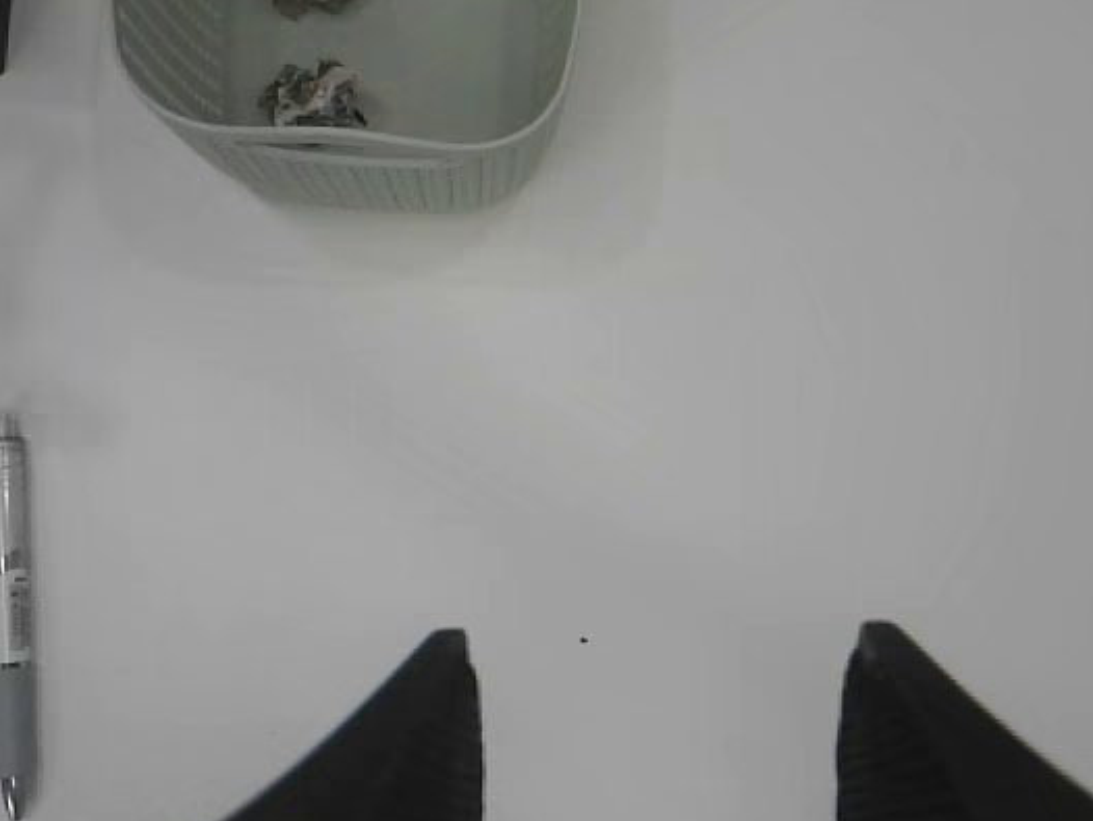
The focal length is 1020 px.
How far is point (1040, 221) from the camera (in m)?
0.47
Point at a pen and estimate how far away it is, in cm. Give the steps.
Location: (13, 495)
Edge pixels: (16, 425), (16, 819)
Span in the image = 819 - 425 = 394 px
Actual span ≈ 14.7 cm
Distance from the camera = focal length × actual span / span in the image = 1020 × 14.7 / 394 = 38.1 cm
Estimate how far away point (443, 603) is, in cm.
40.7
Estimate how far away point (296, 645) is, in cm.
39.8
